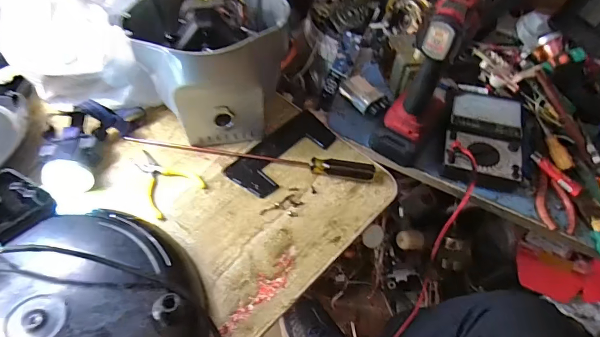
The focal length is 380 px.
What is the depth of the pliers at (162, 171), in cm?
54.7
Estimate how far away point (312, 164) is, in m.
0.55
